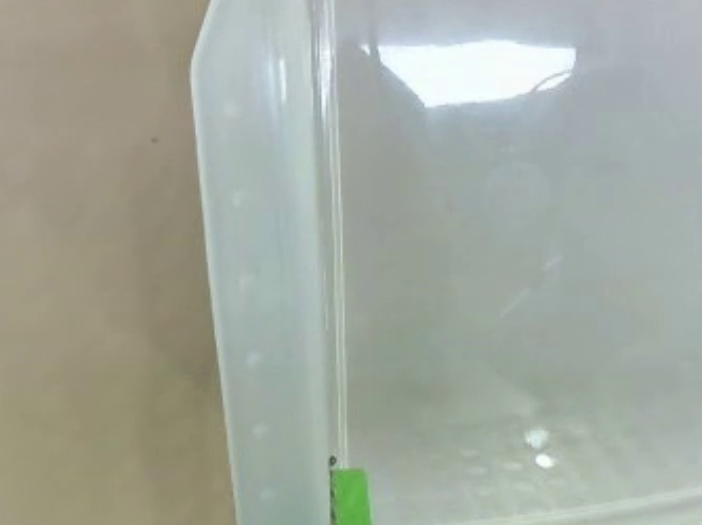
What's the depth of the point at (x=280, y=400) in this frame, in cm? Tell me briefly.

The distance between the lens and the point at (x=280, y=400) is 9.4 centimeters.

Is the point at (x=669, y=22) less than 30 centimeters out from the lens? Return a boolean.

True

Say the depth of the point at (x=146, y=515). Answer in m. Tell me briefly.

The point at (x=146, y=515) sits 0.201 meters from the camera.

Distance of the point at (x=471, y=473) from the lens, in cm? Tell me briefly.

The camera sees the point at (x=471, y=473) at a depth of 20.6 centimeters.

